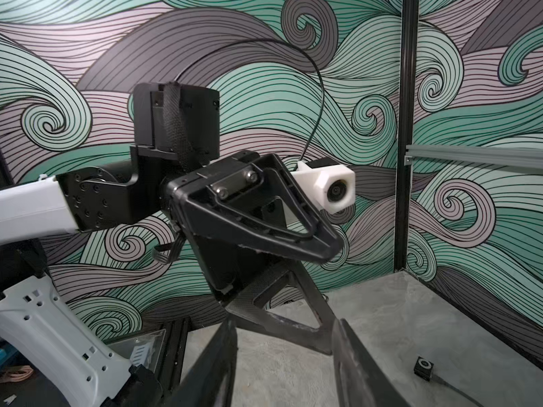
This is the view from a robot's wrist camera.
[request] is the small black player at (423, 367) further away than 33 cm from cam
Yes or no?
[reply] Yes
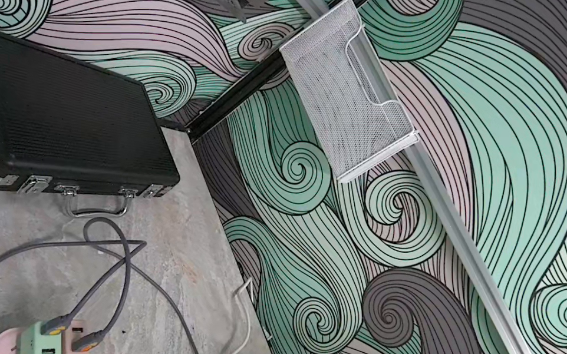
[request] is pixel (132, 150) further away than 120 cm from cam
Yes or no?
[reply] No
